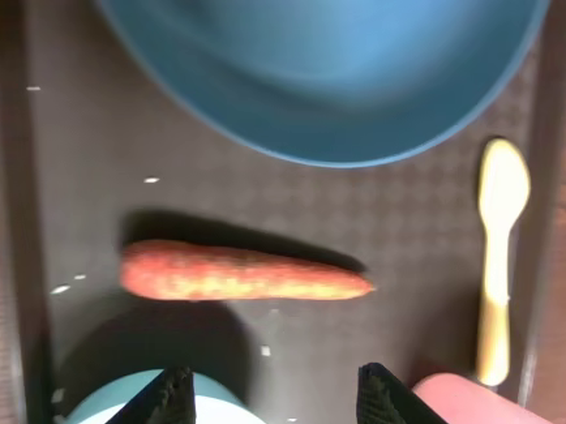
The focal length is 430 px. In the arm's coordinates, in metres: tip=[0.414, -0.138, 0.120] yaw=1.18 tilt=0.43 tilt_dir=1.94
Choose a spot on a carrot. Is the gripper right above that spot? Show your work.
Carrot: at (171, 269)
Going straight down, the gripper lands at: (198, 277)
Gap right in the picture ≈ -0.011 m
Gap up in the picture ≈ 0.004 m
Picture right, in the arm's axes = (cos(yaw), sin(yaw)) = (cos(1.18), sin(1.18)) = (0.381, 0.925)
Picture up, in the arm's axes = (-sin(yaw), cos(yaw)) = (-0.925, 0.381)
Move = gap right × picture right + gap up × picture up = -0.011 × (0.381, 0.925) + 0.004 × (-0.925, 0.381) = (-0.008, -0.009) m
Goal = tip + move = (0.414, -0.138) + (-0.008, -0.009) = (0.406, -0.147) m
Distance to move = √((-0.008)² + (-0.009)²) = 0.012 m
Lined up (within 0.02 m)? 0.012 < 0.02, so yes
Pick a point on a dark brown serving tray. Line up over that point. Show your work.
Dark brown serving tray: at (93, 132)
Going straight down, the gripper lands at: (198, 277)
Gap right in the picture ≈ -0.042 m
Gap up in the picture ≈ 0.063 m
Picture right, in the arm's axes = (cos(yaw), sin(yaw)) = (cos(1.18), sin(1.18)) = (0.381, 0.925)
Picture up, in the arm's axes = (-sin(yaw), cos(yaw)) = (-0.925, 0.381)
Move = gap right × picture right + gap up × picture up = -0.042 × (0.381, 0.925) + 0.063 × (-0.925, 0.381) = (-0.074, -0.015) m
Goal = tip + move = (0.414, -0.138) + (-0.074, -0.015) = (0.340, -0.153) m
Distance to move = √((-0.074)² + (-0.015)²) = 0.076 m
Already lined up (within 0.02 m)? 0.076 ≥ 0.02, so no
